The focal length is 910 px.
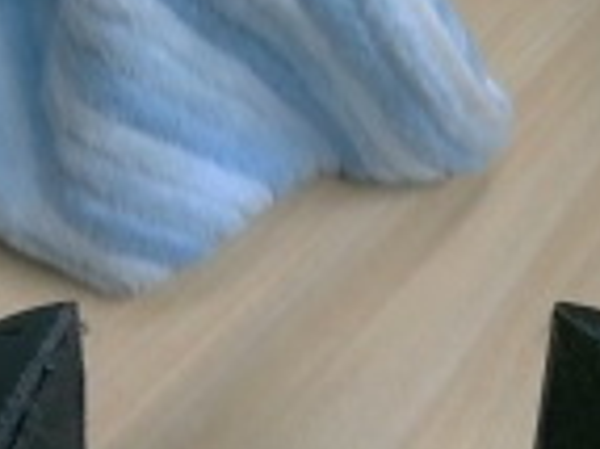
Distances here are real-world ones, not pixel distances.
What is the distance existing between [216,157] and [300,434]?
52 millimetres

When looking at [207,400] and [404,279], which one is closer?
[207,400]

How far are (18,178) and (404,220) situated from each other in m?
0.087

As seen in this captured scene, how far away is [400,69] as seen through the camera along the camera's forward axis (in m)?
0.157

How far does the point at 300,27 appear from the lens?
0.486 ft

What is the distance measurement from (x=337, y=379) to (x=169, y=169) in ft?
0.172

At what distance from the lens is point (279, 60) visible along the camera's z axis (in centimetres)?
15.9

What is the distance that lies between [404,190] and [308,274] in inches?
1.48

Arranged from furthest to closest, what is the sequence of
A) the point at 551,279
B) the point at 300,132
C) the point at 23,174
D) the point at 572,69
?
the point at 572,69, the point at 551,279, the point at 300,132, the point at 23,174

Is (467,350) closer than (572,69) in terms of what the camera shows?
Yes

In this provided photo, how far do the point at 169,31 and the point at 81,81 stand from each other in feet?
0.051

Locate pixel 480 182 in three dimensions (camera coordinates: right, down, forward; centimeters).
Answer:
(4.2, -0.9, 22.1)

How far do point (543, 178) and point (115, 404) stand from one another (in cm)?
13.0

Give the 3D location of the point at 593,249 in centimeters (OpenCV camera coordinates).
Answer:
(7.0, 0.7, 22.6)

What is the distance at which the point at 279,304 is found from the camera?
6.93 inches

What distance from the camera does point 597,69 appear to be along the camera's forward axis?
27.0 cm

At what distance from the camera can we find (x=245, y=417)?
16.0 centimetres

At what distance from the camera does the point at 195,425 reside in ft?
0.506

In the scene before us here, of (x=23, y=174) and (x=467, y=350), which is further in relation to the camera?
(x=467, y=350)

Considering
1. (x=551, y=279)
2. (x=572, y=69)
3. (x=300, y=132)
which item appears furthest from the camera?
(x=572, y=69)

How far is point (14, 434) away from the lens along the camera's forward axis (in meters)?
0.075

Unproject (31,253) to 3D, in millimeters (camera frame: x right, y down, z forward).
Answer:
(-46, 5, 152)

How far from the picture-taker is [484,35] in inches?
10.03
